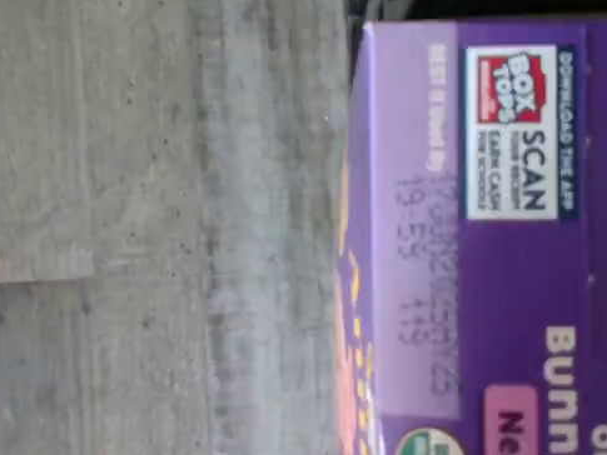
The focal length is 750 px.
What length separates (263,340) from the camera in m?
0.407

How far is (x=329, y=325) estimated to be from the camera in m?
0.408

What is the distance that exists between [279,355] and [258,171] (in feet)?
0.328

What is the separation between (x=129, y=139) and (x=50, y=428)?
0.160 metres

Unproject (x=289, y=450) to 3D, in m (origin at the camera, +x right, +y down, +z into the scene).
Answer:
(-0.007, 0.120, 0.408)

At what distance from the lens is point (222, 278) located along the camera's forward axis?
0.406 meters

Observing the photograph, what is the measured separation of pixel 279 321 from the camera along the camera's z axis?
0.407 metres

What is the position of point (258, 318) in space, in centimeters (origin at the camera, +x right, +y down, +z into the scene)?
(-2.4, 4.9, 40.7)

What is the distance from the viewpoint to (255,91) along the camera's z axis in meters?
0.405

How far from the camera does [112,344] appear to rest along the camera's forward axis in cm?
40.5

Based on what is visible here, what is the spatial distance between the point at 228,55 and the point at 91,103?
0.077 meters

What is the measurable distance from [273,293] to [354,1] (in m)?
0.158

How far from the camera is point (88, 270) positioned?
1.328 ft

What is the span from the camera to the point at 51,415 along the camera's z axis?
1.331 ft

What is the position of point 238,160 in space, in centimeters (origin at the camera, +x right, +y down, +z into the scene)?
(-3.5, -3.6, 40.5)

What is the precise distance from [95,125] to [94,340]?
0.115 m

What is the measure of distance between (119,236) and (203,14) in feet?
0.418

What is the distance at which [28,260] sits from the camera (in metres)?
0.404
